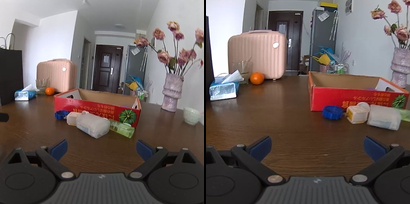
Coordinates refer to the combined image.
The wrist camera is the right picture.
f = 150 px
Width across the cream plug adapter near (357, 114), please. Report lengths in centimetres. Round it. ~5 centimetres
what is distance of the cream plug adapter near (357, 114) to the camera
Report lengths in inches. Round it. ~14 inches
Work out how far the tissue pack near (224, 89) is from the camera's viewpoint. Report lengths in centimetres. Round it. ~42 centimetres
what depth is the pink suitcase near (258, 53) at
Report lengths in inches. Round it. ~24 inches
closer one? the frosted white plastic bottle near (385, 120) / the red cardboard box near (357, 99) The frosted white plastic bottle
